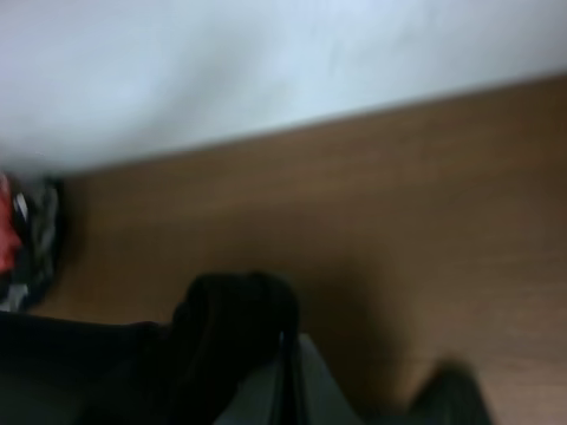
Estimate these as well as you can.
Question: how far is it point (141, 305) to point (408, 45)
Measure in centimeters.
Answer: 58.8 cm.

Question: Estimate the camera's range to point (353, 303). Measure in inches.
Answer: 21.5 in.

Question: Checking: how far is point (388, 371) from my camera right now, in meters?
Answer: 0.498 m.

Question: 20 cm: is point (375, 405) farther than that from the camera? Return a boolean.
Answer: True

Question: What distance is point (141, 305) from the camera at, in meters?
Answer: 0.657 m.

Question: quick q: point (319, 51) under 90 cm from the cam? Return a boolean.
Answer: True

